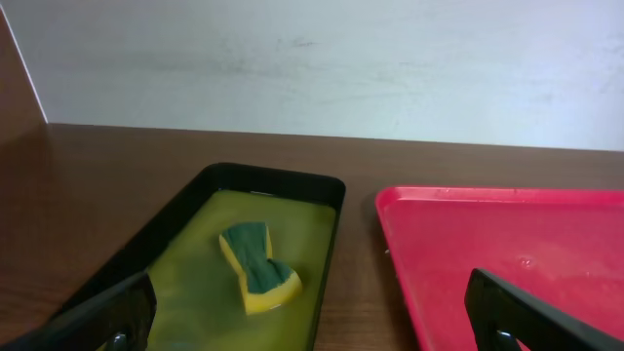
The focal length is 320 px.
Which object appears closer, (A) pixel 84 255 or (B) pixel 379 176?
(A) pixel 84 255

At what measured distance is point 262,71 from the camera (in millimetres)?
567

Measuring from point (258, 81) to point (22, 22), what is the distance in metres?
0.41

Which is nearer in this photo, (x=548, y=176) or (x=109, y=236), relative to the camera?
(x=109, y=236)

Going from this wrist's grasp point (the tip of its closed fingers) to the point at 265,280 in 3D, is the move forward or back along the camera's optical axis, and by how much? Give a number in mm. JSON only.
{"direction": "forward", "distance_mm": 180}

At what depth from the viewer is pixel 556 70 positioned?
21.51 inches

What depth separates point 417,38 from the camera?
530mm

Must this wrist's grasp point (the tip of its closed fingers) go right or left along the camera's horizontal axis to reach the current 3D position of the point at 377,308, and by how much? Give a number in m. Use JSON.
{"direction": "right", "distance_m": 0.060}

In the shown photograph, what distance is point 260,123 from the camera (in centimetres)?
61.5

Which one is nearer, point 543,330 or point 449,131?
point 543,330

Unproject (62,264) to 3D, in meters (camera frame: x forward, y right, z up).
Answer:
(0.314, -0.251, -0.089)

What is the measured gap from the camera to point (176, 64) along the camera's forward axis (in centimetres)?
56.6

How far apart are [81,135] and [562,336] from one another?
0.72m

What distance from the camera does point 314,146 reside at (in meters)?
0.58

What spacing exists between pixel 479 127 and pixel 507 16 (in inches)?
7.51

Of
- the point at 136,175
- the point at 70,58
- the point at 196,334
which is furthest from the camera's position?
the point at 70,58

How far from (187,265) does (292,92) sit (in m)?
0.37

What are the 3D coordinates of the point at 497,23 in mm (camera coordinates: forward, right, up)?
(515, 303, 250)

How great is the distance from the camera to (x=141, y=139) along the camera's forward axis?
578mm

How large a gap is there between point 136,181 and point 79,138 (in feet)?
0.73

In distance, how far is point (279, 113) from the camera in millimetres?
603

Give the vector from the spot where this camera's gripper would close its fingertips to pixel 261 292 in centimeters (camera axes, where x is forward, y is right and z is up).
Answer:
(17.3, -4.3, -6.5)

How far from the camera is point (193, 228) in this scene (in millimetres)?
368

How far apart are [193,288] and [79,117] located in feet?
1.74

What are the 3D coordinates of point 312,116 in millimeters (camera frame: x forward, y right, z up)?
(604, -1, 114)

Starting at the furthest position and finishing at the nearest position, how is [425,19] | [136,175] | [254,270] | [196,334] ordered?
[425,19]
[136,175]
[254,270]
[196,334]

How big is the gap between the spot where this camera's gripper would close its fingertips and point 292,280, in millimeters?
197
